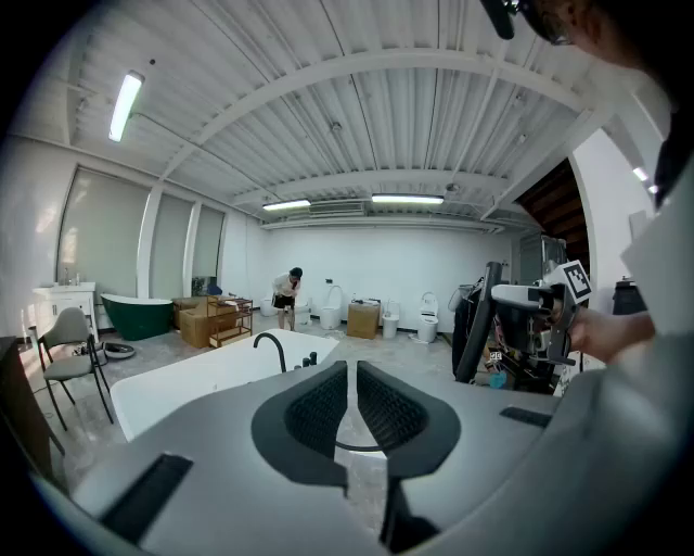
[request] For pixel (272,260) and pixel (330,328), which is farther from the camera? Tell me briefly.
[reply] Measured from the camera, the farther of pixel (272,260) and pixel (330,328) is pixel (272,260).
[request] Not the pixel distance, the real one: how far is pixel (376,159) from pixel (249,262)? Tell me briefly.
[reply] The actual distance between pixel (376,159) and pixel (249,262) is close to 4.19m.
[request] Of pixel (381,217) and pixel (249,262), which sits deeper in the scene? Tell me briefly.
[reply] Of pixel (381,217) and pixel (249,262), the camera is farther from pixel (249,262).
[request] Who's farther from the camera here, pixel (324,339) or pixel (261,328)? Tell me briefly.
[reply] Checking pixel (324,339) against pixel (261,328), the farther from the camera turns out to be pixel (261,328).
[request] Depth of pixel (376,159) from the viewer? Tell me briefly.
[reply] Pixel (376,159) has a depth from the camera of 2.11m.
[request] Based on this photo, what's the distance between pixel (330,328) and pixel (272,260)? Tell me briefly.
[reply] The distance from pixel (330,328) to pixel (272,260) is 2.86m.
